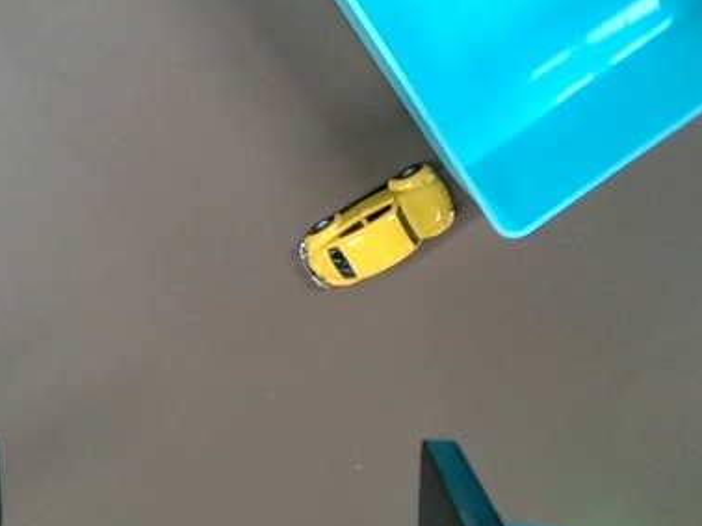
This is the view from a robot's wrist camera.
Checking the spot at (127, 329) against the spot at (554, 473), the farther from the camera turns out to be the spot at (554, 473).
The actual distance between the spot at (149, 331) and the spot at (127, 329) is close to 1.6 cm.
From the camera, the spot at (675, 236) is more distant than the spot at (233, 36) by 11.8 cm.
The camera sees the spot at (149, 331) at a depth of 50.3 cm.
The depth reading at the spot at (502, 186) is 47.8 cm.
